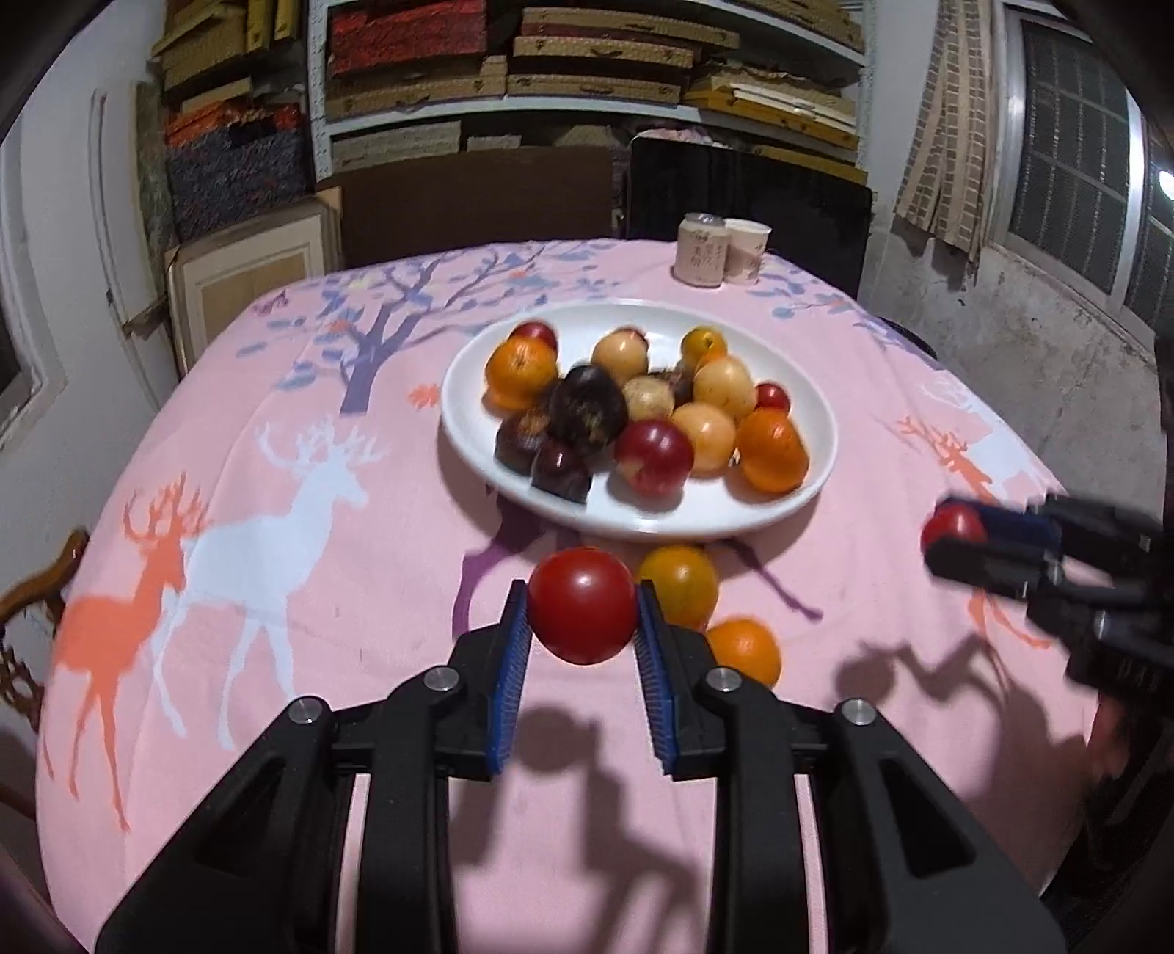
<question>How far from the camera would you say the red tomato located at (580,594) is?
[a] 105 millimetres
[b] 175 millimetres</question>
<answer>[a]</answer>
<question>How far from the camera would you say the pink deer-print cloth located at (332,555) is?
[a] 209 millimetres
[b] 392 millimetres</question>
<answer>[a]</answer>
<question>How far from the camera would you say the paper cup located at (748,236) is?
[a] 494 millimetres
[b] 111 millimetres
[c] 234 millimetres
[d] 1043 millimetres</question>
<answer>[a]</answer>
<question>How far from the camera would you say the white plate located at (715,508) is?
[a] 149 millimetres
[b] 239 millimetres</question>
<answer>[b]</answer>
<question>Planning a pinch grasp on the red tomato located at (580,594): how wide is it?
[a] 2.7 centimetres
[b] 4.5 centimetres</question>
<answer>[a]</answer>
